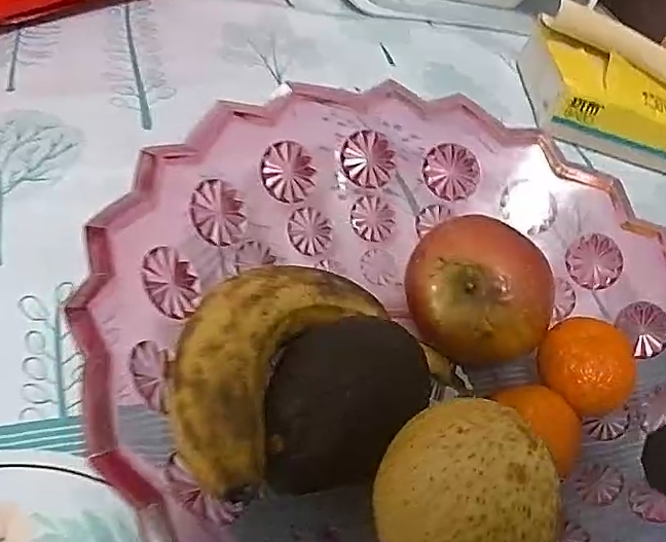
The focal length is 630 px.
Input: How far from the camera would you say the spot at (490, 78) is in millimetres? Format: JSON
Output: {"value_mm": 481}
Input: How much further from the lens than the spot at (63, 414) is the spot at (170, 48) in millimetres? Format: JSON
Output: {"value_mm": 184}
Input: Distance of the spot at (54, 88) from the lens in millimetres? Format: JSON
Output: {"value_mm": 377}
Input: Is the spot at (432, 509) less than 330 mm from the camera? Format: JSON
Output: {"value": true}
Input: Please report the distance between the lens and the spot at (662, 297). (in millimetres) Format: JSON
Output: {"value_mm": 281}
